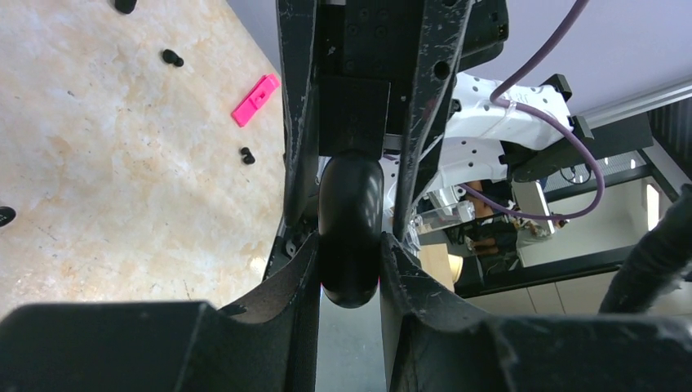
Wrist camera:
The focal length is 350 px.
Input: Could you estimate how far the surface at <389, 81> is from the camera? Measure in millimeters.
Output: It's 190 mm away.
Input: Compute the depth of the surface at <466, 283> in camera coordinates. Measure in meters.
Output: 4.226 m, roughly.
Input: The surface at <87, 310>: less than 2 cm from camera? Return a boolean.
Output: false
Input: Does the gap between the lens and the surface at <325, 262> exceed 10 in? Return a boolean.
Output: false
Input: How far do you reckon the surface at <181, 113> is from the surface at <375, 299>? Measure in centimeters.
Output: Just about 53.7 cm.
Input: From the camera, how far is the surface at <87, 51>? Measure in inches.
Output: 14.3 in from the camera.
